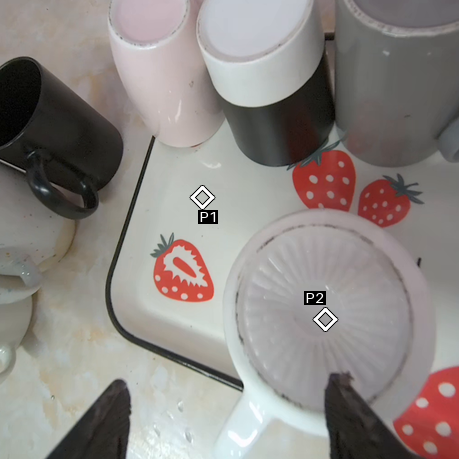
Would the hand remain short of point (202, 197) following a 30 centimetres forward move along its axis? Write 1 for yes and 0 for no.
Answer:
0
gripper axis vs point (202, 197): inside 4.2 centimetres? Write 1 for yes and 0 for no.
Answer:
1
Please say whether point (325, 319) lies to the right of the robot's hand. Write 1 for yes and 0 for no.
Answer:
1
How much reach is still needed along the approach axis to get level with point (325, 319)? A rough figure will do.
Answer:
4 centimetres
